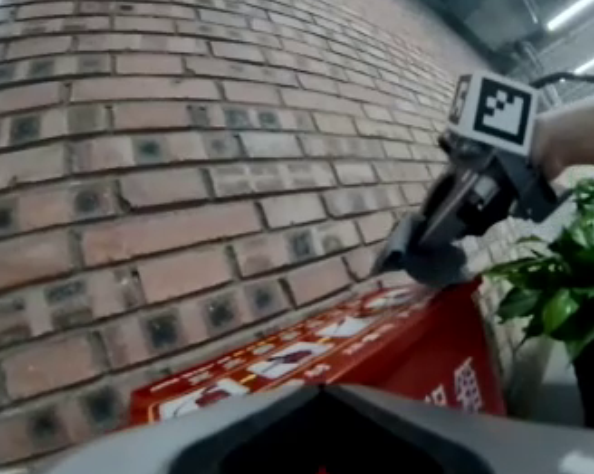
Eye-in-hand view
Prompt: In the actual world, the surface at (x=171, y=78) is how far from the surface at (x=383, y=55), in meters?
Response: 0.789 m

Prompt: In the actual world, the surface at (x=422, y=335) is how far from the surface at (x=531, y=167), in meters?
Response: 0.189 m

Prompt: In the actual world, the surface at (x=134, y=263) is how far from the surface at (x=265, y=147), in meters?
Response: 0.277 m

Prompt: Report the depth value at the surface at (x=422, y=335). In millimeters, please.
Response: 212 mm

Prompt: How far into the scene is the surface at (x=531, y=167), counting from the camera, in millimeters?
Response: 204 mm

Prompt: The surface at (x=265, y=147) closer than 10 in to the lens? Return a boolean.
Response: false

